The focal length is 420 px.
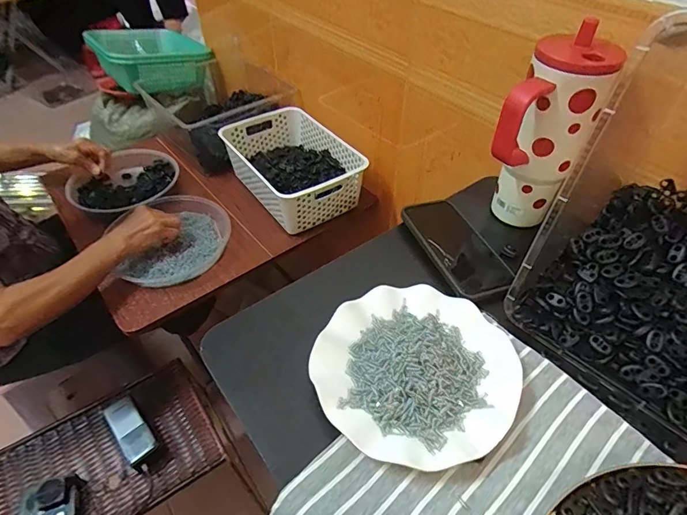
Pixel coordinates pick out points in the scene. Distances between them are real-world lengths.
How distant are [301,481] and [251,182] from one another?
67.4cm

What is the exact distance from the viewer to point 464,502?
1.076ft

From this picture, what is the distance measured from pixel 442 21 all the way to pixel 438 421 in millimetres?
547

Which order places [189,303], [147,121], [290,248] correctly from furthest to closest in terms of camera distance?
[147,121], [290,248], [189,303]

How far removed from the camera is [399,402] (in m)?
0.368

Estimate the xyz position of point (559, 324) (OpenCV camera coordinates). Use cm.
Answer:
(21.9, 6.7, 42.3)

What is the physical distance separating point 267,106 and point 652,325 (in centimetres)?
92.2

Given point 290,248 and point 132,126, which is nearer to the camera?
point 290,248

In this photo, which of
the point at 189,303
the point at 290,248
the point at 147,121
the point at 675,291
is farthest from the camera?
the point at 147,121

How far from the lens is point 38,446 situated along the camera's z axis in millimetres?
782

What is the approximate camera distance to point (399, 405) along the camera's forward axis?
366mm

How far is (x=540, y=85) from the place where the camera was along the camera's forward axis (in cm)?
41.6

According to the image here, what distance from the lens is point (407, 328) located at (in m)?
0.423

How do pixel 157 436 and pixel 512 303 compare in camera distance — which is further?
pixel 157 436

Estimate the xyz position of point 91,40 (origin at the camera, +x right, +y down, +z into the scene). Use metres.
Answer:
(-0.850, -0.731, 1.409)

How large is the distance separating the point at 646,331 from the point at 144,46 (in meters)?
1.914

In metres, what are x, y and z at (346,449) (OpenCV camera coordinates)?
(0.003, 0.162, 0.353)

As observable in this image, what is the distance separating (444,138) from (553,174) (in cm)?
26.9

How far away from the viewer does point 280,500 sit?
330 millimetres

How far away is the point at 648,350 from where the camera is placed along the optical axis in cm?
38.6

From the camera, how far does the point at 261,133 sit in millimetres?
1013

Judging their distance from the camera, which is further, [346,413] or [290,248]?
[290,248]

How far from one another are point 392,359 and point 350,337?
0.161 ft
